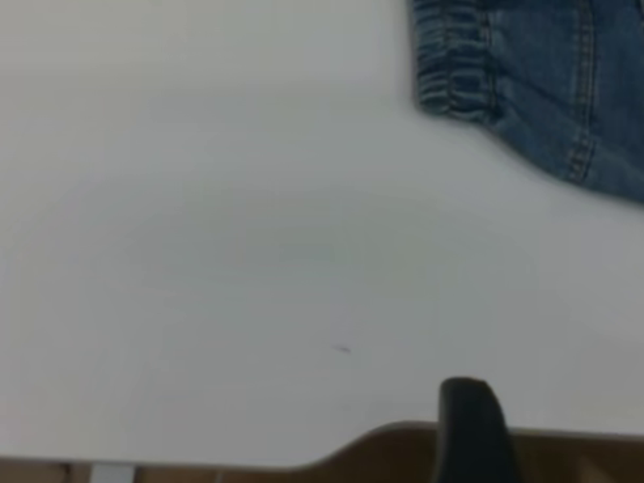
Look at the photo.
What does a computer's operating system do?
It manages the computer's hardware and lets other programs run on it.
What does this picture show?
It shows a piece of blue denim clothing with a gathered, stitched edge on a plain whitish surface, with a dark gripper finger at the bottom.
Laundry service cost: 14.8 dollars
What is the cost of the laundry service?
14.8 dollars
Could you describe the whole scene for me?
A mostly bare, pale surface fills the view, with part of a blue denim garment lying at the upper right. A dark, blurry finger-like shape pokes in from the bottom, and a brown area shows beyond the surface's lower edge. There is also a small dark mark on the pale surface.
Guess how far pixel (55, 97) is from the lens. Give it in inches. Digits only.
16.3
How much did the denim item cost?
Can't tell from the photo.
